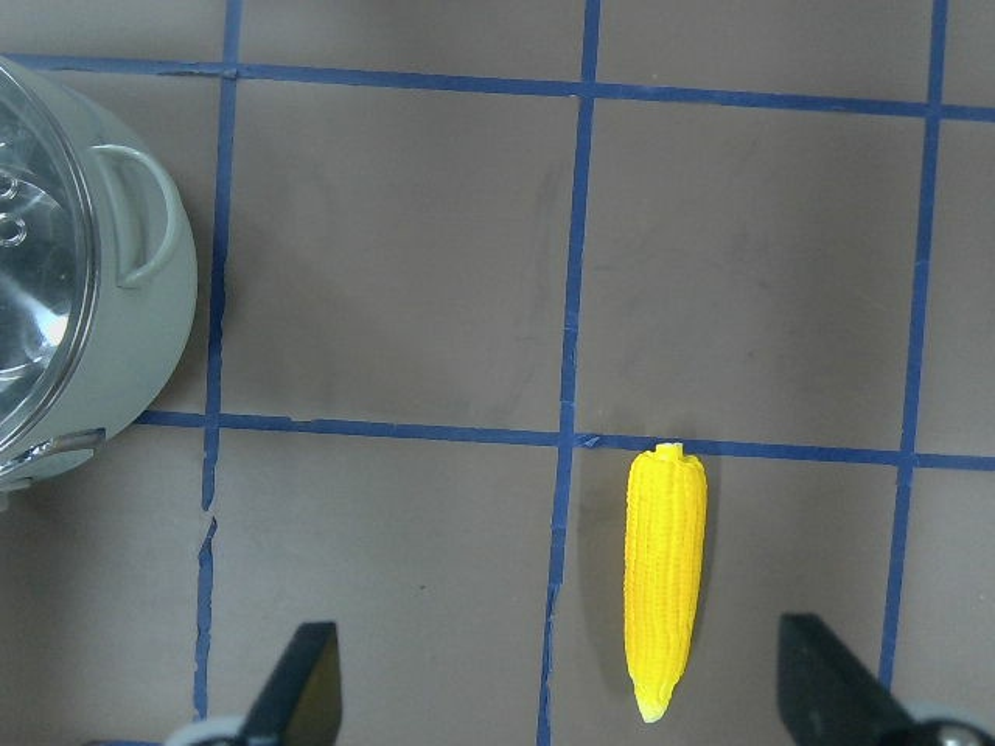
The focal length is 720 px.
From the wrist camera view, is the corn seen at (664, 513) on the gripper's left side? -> No
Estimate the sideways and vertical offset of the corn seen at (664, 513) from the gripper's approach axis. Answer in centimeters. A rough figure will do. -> Right 9 centimeters / down 6 centimeters
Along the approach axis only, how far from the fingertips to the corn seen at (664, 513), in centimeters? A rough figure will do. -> 29 centimeters
